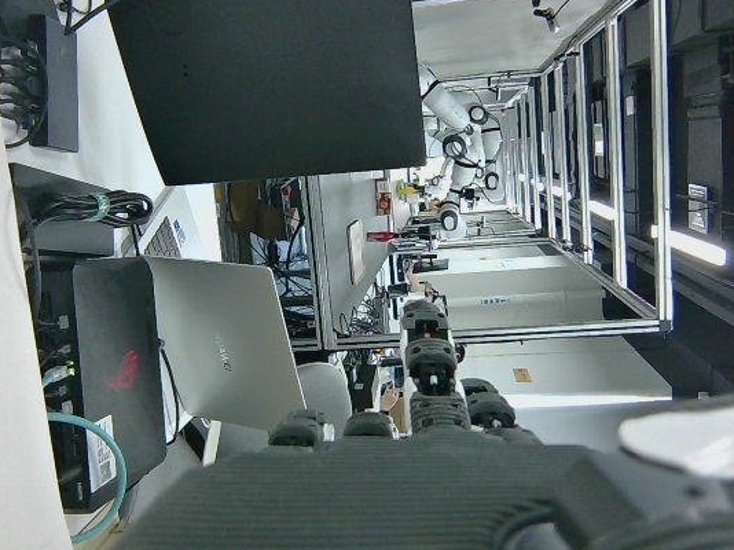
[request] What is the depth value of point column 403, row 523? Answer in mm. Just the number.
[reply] 83
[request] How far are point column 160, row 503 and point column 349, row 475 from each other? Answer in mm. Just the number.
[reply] 27
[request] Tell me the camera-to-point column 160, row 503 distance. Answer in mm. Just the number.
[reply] 92
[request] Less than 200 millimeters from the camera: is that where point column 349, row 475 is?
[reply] Yep
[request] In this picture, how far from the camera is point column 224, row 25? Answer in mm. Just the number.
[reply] 661
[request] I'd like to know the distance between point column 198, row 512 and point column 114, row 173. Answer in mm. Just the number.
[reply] 835
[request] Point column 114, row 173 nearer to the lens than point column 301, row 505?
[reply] Nope
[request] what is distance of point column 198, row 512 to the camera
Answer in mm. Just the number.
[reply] 89
